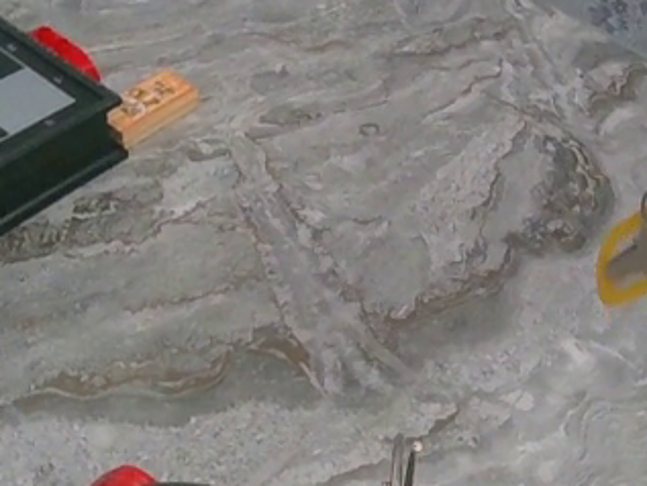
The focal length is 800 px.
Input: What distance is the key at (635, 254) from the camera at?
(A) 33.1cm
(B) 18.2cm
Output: (B) 18.2cm
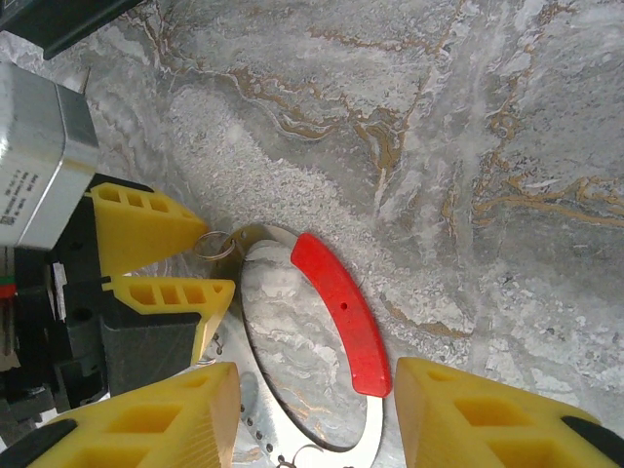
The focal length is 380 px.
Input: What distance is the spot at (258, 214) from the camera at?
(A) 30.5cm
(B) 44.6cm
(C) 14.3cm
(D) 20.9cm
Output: (D) 20.9cm
